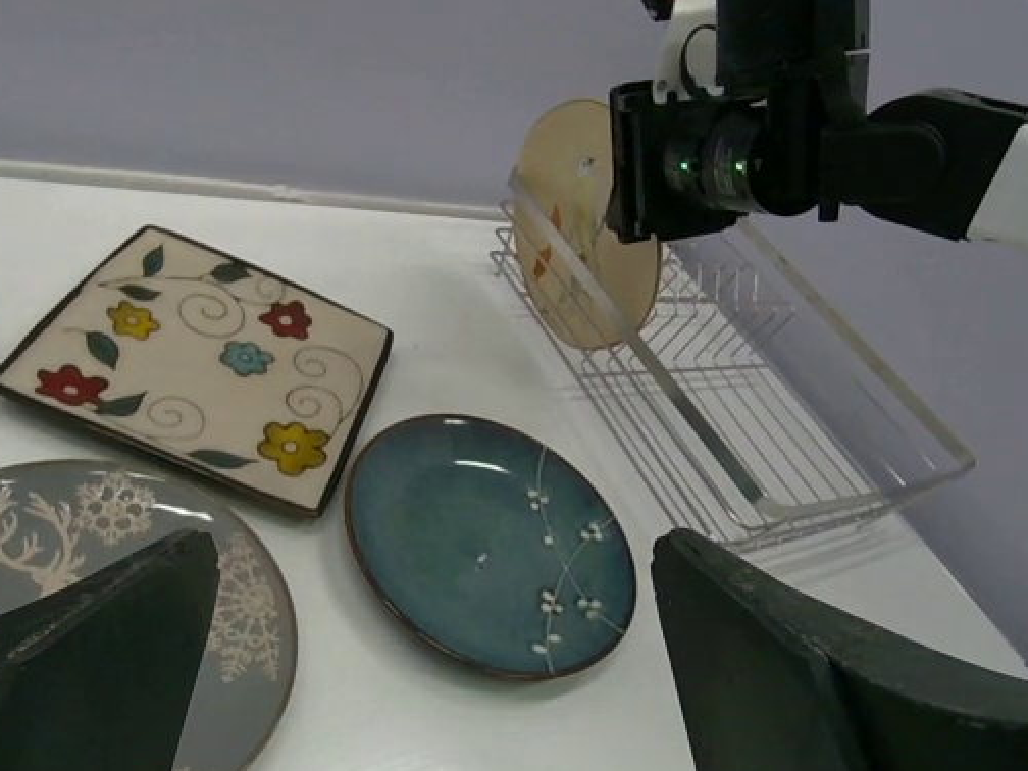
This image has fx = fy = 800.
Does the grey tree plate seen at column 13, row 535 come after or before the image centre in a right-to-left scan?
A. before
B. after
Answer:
B
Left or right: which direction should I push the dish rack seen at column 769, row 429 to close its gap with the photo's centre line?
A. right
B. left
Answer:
B
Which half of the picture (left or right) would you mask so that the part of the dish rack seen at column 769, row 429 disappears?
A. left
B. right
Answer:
B
